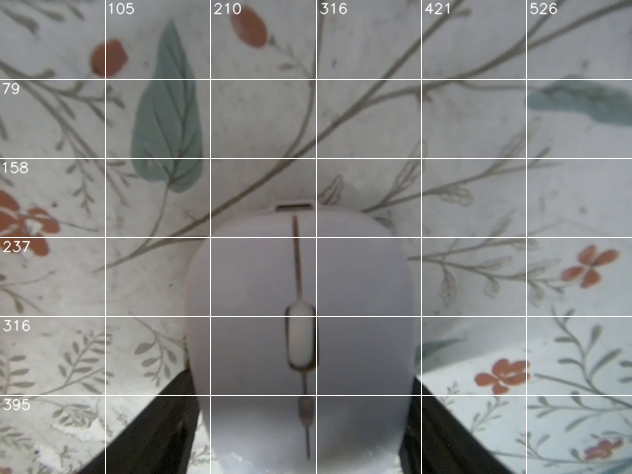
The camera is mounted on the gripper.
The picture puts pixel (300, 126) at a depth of 6 cm.
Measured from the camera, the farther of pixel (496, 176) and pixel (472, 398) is pixel (472, 398).
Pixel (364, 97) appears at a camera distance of 6 cm.
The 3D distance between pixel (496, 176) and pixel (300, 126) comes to 5 cm.
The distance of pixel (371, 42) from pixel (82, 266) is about 9 cm.
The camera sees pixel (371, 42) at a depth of 6 cm.
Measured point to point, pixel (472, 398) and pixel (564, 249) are 6 cm apart.
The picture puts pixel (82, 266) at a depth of 7 cm.
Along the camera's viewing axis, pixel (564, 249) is 9 cm out.
